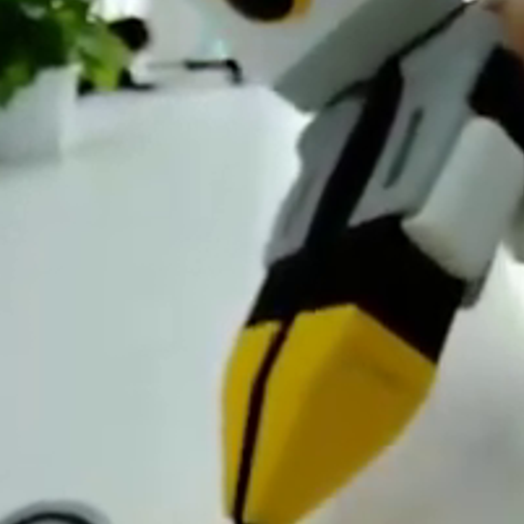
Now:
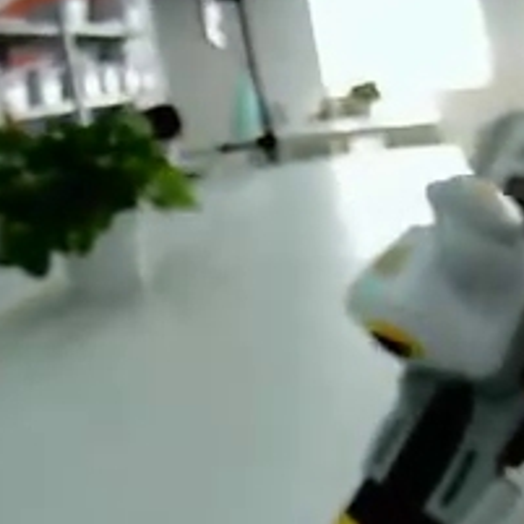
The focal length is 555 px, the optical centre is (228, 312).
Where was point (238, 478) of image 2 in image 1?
[86, 294]
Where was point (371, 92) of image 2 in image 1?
hidden
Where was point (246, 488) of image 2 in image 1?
[90, 303]
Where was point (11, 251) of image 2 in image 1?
out of view
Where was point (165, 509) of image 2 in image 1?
out of view
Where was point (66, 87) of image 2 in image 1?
out of view
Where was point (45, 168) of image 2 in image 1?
out of view
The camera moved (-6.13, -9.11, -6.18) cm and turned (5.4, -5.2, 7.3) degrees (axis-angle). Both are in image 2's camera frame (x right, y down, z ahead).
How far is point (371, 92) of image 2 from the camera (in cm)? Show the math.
Same point in image 1: hidden, so can't triangulate
Depth ≈ 392.4 cm
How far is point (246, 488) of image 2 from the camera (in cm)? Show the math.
Same point in image 1: (90, 303)
Lens distortion: too large to triangulate
Depth ≈ 37.6 cm
